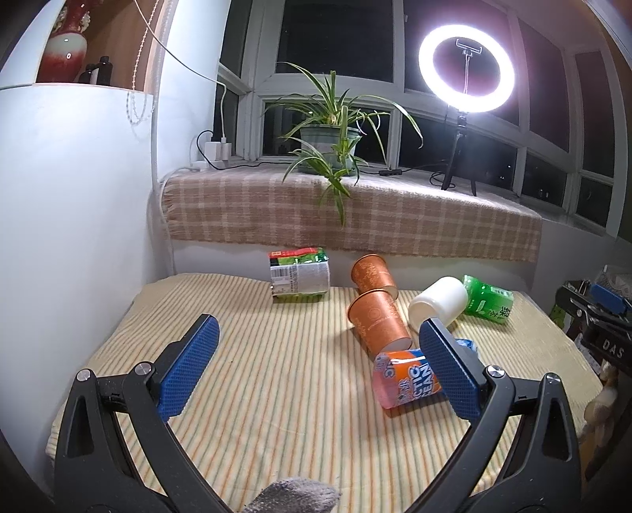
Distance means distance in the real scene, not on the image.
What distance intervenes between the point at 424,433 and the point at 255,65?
54.67 inches

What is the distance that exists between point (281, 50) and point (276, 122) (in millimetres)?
414

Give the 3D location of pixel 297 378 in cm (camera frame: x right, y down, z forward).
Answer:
(-2.3, 15.6, 26.5)

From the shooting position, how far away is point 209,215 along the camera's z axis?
18.10 inches

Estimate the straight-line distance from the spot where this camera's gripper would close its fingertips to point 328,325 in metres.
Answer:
0.248

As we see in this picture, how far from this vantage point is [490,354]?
28.9 cm

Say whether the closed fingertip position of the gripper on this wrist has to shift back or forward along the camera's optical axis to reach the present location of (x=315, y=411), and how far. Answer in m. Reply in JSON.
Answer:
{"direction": "forward", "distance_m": 0.091}

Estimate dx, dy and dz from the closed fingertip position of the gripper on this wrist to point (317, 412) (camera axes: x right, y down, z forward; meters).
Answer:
(0.001, 0.142, 0.090)

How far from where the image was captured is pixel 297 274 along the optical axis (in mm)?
388

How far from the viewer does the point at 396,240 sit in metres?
0.470

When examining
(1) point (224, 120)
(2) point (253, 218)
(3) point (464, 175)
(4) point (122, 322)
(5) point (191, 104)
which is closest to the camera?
(4) point (122, 322)

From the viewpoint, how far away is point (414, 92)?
968mm

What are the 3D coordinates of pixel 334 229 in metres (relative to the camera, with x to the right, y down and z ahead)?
(0.034, -0.039, 0.466)

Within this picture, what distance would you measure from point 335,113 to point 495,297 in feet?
1.652

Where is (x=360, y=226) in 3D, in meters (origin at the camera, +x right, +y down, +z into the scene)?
(0.085, -0.045, 0.463)

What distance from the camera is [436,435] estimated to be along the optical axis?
18.1 cm

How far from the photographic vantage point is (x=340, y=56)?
0.937 m

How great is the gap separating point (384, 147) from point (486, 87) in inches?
29.43

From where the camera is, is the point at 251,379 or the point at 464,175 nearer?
the point at 251,379

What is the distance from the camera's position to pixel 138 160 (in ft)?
1.214

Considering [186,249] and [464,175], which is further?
[464,175]

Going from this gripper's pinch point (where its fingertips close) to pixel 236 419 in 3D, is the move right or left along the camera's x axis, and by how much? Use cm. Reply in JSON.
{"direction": "left", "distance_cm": 8.4}

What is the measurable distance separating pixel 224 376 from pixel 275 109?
1.197 meters

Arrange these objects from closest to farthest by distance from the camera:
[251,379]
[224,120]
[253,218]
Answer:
[251,379]
[253,218]
[224,120]

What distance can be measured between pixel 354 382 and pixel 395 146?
1.131 metres

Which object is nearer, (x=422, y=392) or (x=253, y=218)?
(x=422, y=392)

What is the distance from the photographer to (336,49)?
923mm
